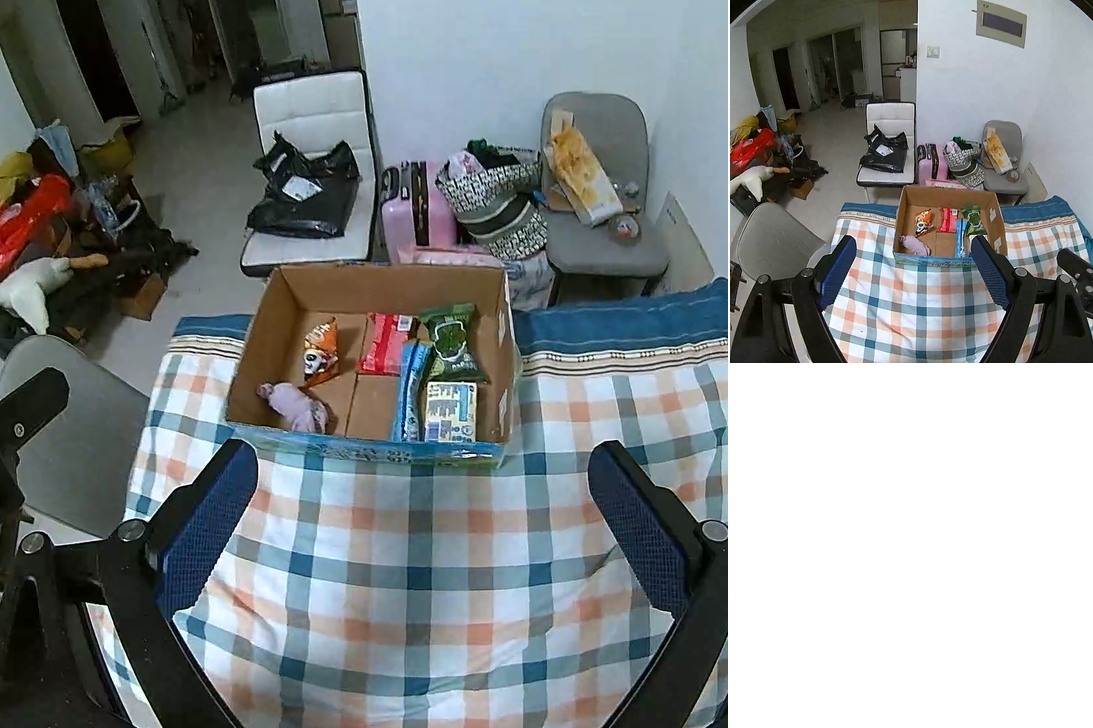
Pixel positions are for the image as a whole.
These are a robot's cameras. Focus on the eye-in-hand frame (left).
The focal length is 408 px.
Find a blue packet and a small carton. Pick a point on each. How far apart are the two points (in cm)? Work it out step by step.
Blue packet: pixel (412, 391), depth ≈ 52.6 cm
Small carton: pixel (451, 411), depth ≈ 48.6 cm
Difference in the image plane ≈ 5.2 cm
Depth difference = 52.6 − 48.6 = 4.0 cm
Straight-line distance = √(difference in the image plane² + depth difference²) = √(5.2² + 4.0²) = 6.6 cm
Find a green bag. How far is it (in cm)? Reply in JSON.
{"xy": [451, 341], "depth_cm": 55.0}
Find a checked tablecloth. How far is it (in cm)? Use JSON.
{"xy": [425, 572], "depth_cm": 41.6}
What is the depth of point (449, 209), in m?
1.187
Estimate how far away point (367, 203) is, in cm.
131.8
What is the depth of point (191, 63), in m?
3.566
